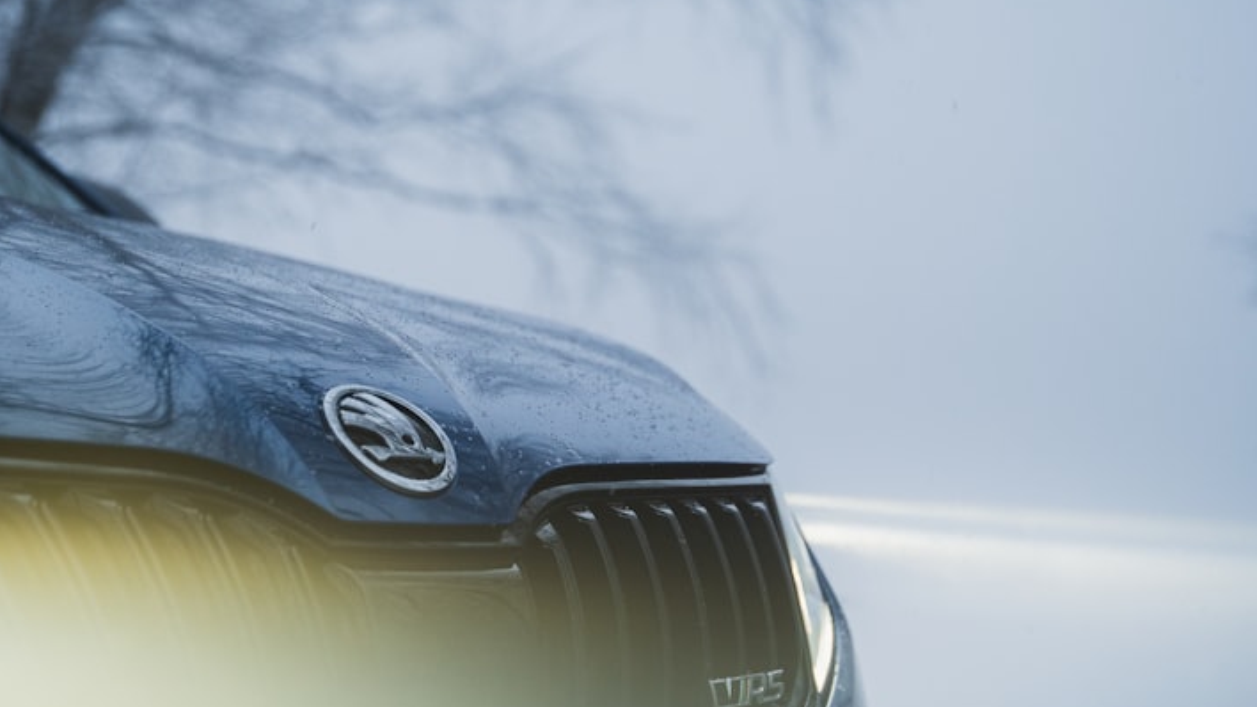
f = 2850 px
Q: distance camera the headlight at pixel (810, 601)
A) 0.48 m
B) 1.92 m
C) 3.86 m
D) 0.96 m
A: B)
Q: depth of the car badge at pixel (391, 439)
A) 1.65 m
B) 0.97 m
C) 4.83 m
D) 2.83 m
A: A)
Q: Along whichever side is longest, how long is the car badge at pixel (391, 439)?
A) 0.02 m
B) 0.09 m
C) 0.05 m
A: B)
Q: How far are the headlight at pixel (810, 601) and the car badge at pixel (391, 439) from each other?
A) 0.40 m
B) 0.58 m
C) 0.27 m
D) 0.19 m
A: A)
